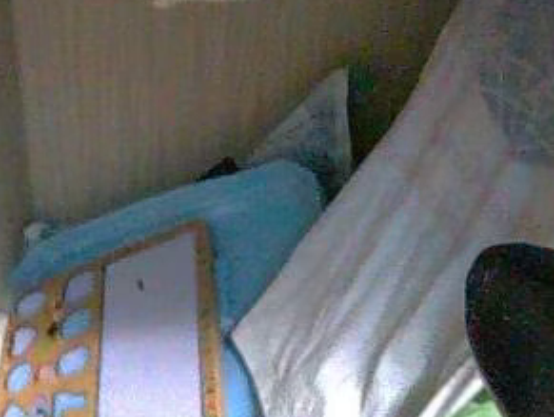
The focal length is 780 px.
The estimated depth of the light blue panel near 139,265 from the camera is 62.6 centimeters.
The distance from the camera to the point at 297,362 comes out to 51.7 centimeters.
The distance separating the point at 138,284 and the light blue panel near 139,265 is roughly 1.8 centimeters.
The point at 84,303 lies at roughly 62.4 centimeters from the camera.
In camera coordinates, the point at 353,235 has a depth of 52.2 centimeters.
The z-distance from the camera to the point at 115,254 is 64.4 centimeters.
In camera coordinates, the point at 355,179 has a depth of 53.3 centimeters.
